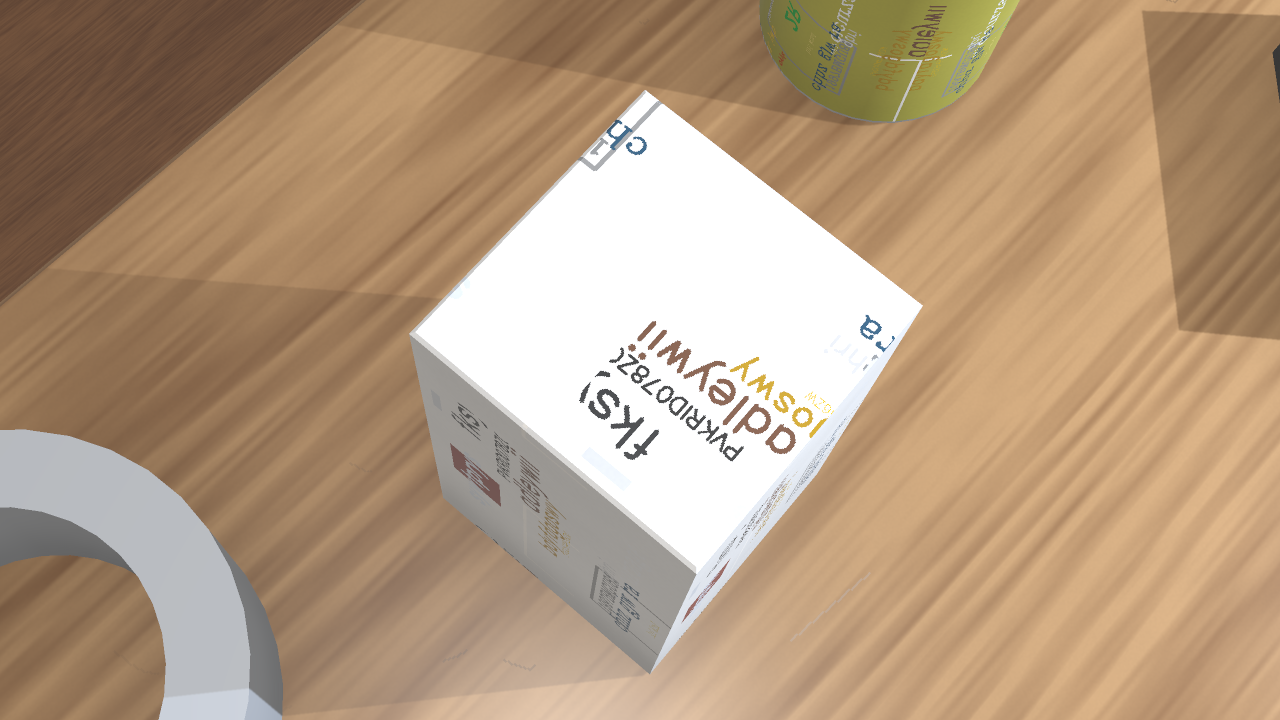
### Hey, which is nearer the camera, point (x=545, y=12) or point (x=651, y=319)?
Point (x=651, y=319).

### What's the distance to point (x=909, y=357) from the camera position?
0.426 m.

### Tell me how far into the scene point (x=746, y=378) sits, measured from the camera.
0.293 m.

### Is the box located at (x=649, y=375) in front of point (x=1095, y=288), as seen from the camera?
Yes.

